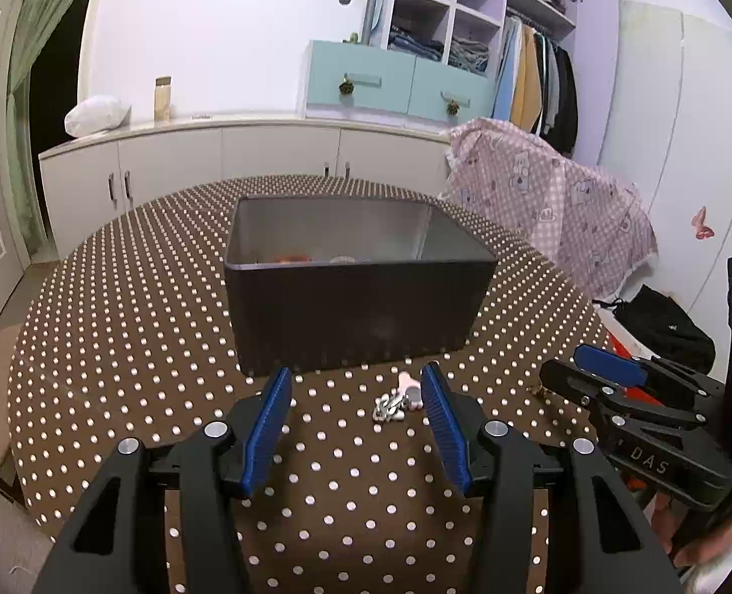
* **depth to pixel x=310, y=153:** 888 millimeters.
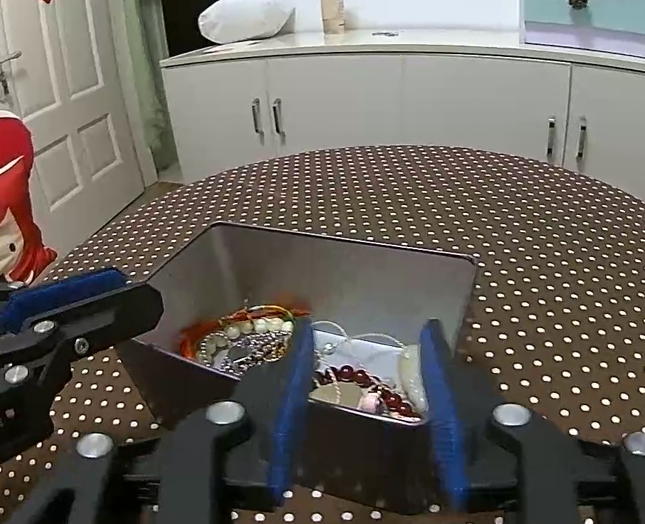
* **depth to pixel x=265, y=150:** 1185 millimeters.
